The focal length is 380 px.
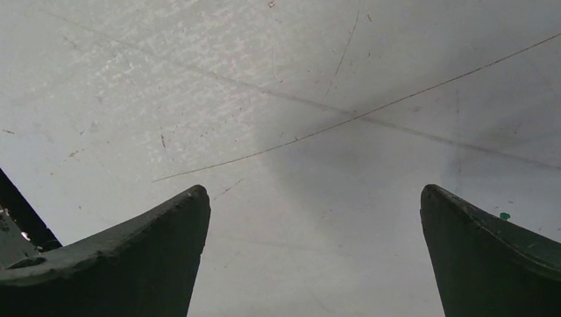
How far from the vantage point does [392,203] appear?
16.7cm

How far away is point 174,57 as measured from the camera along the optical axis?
16.5cm

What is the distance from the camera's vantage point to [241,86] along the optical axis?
16.2 cm

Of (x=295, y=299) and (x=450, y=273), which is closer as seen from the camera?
(x=450, y=273)

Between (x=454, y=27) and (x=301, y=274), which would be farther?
(x=301, y=274)

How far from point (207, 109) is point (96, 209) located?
0.341 feet

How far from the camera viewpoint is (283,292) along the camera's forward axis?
21.4cm

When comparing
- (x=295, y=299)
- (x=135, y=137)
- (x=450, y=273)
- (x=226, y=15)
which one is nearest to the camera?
(x=450, y=273)

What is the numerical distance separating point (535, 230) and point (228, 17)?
0.16m

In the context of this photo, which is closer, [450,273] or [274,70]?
[450,273]

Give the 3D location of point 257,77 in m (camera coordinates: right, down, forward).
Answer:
(-0.009, -0.034, 0.158)

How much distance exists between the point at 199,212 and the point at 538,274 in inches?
4.22

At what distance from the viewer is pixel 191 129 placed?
180mm

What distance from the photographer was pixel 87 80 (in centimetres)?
18.5

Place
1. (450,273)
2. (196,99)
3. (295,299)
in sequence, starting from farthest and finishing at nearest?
(295,299) > (196,99) > (450,273)

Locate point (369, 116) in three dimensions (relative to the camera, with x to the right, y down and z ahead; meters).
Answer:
(0.036, -0.017, 0.151)

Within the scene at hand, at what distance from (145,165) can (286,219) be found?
7.7 cm

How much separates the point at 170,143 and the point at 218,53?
54 mm

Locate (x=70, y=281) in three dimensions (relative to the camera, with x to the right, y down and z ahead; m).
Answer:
(-0.037, 0.022, 0.071)

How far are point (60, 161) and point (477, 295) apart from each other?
8.39 inches

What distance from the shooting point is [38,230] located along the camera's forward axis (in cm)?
25.2

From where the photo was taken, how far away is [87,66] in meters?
0.18

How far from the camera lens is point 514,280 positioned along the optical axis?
75 millimetres
